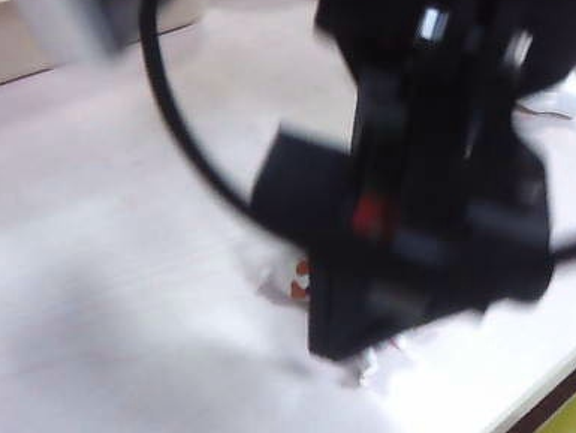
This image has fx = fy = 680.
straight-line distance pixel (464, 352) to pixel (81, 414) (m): 0.121
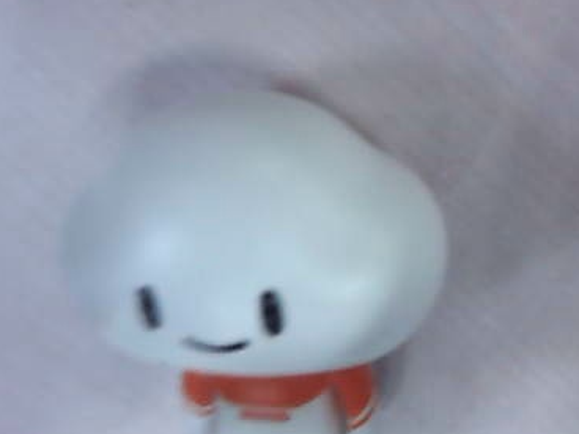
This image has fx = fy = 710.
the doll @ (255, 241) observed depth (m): 0.093
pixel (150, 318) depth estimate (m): 0.100
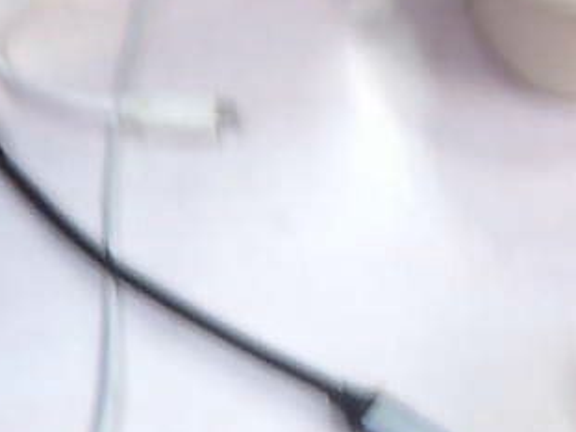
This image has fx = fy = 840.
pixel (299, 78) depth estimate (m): 0.310
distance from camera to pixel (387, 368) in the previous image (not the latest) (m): 0.137
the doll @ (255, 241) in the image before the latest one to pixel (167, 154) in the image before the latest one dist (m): 0.018
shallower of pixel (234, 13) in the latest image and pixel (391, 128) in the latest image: pixel (391, 128) in the latest image
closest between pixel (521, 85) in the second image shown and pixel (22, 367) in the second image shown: pixel (521, 85) in the second image shown
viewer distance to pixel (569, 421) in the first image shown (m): 0.888
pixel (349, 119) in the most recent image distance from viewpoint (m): 0.293
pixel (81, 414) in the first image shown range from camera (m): 0.191
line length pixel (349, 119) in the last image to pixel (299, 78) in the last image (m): 0.029
